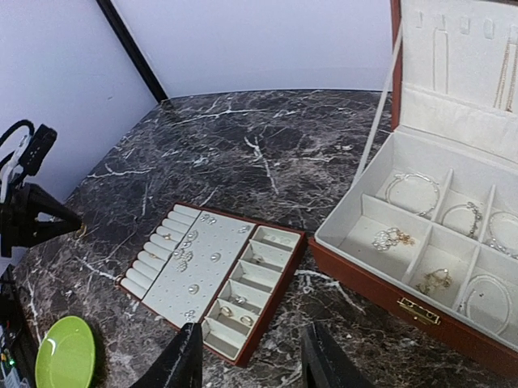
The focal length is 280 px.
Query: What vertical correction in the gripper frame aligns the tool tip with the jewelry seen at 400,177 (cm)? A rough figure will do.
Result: Shift 3cm down.
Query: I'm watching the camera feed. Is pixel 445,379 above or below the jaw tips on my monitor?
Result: In the picture, pixel 445,379 is below the jaw tips.
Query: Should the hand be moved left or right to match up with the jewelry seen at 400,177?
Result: Right, judging by the image.
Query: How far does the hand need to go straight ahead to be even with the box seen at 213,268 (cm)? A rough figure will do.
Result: 18cm more.
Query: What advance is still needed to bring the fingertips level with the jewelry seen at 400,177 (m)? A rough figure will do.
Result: 0.23m in the pointing direction.
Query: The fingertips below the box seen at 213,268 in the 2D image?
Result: Yes.
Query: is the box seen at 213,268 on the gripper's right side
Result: no
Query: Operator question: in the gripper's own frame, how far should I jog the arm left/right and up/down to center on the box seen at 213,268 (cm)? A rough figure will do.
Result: It's 4cm left and 12cm down in the gripper's frame.
